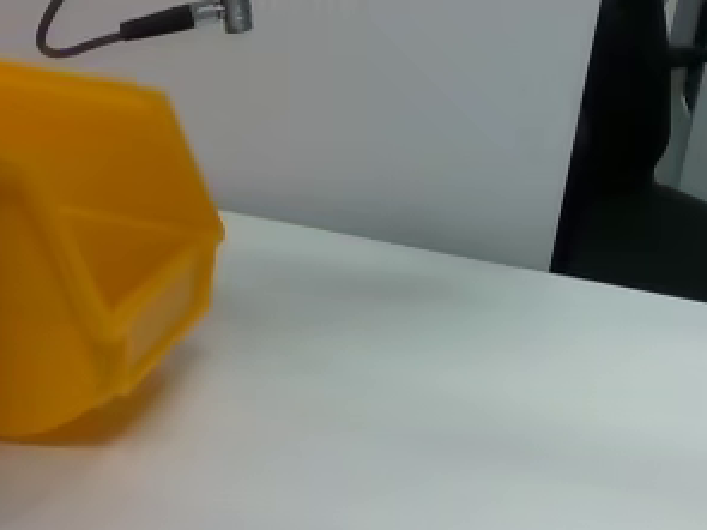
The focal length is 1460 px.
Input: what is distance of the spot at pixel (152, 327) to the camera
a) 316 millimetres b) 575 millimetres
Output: b
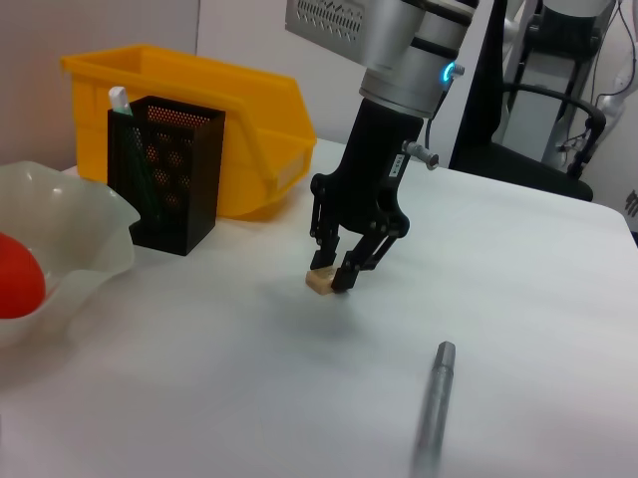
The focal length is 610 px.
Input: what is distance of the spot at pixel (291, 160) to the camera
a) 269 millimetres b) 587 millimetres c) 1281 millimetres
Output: b
